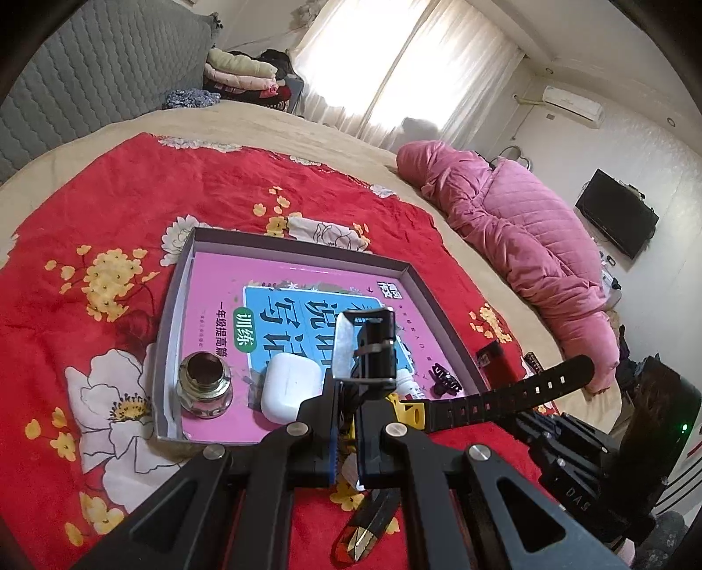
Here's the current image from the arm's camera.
Q: Taking 90 cm as the threshold, is the surface at (341, 108) beyond it from the camera?
A: yes
Q: how much behind the surface at (453, 439) is the surface at (221, 107)
[cm] Leave out the unit.
A: 71.2
Q: The surface at (506, 439) and the surface at (196, 299): which one is nearer to the camera?
A: surface at (196, 299)
